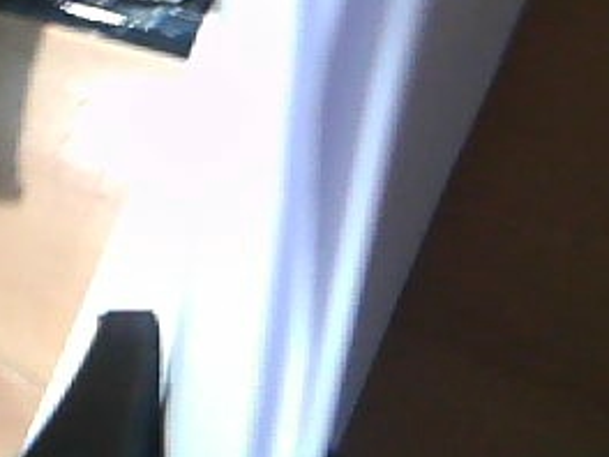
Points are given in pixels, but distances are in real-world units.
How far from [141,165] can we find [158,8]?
41 millimetres

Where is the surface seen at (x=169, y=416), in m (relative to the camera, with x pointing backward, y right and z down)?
(-0.107, -0.012, 0.017)

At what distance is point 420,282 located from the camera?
0.209 metres

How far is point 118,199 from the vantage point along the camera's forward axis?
0.840 ft

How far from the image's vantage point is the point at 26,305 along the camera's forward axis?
0.900ft

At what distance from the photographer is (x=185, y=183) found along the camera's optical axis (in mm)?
239

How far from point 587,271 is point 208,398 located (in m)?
0.106

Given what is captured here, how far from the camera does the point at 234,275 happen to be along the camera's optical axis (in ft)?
0.288

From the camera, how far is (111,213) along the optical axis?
0.846 feet

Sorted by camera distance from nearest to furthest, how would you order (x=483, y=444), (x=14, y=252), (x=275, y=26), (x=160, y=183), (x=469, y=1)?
1. (x=275, y=26)
2. (x=469, y=1)
3. (x=483, y=444)
4. (x=160, y=183)
5. (x=14, y=252)

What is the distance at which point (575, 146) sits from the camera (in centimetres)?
19.1

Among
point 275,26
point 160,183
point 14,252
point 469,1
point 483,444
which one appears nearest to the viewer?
point 275,26

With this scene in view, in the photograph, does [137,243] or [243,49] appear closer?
[243,49]

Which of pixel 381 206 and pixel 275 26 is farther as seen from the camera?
pixel 381 206

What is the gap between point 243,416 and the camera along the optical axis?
0.094 meters

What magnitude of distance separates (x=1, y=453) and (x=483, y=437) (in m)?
0.130

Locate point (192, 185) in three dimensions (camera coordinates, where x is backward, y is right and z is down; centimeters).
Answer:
(-23.7, -2.3, -0.9)

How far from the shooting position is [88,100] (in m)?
0.263

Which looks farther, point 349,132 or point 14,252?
point 14,252

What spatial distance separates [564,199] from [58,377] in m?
0.127

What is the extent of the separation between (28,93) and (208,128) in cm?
7.1

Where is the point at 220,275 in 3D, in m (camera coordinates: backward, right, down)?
(-0.090, -0.007, 0.004)

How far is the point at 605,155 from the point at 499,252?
2.4cm
